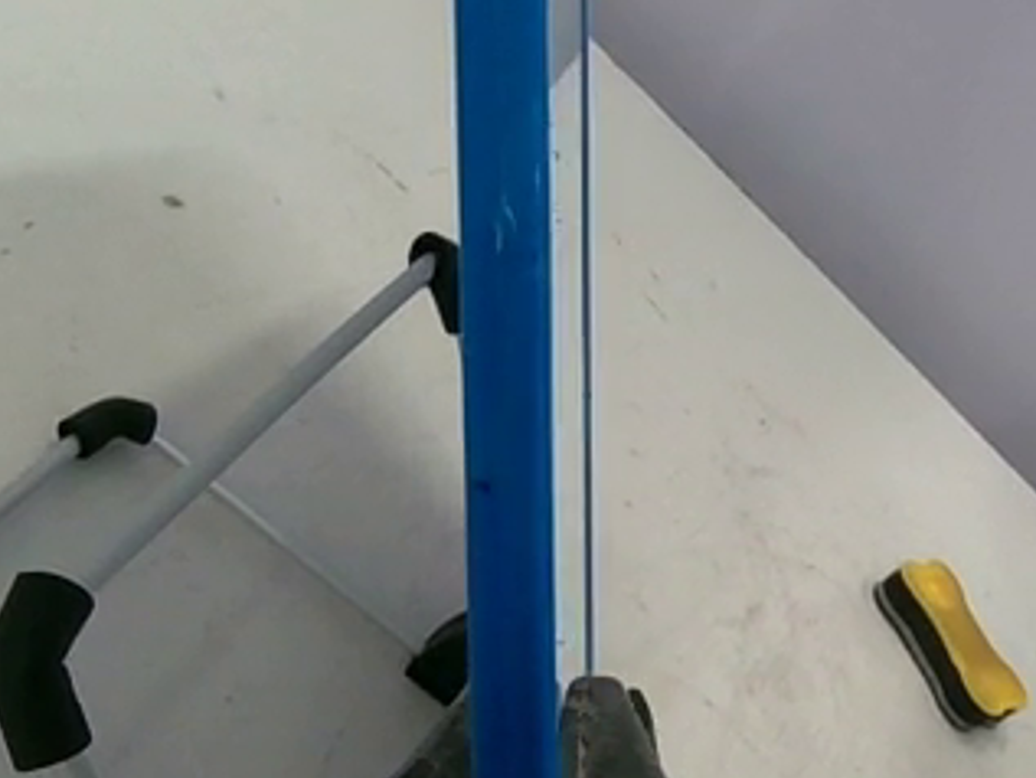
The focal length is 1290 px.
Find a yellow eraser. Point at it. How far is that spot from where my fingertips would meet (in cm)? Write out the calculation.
Where the fingertips would meet: at (550, 703), depth ≈ 14.9 cm
Yellow eraser: at (952, 645), depth ≈ 51.4 cm
Forward = object depth - fingertip depth = 51.4 - 14.9 = 36.5 cm
Right of the fingertips ≈ 14.8 cm
Down from the fingertips ≈ 1.8 cm
Total distance = √(forward² + right² + down²) = √(36.5² + 14.8² + 1.8²) = 39.4 cm
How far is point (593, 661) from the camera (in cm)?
39.2
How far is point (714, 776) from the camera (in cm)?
39.9
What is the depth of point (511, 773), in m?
0.084
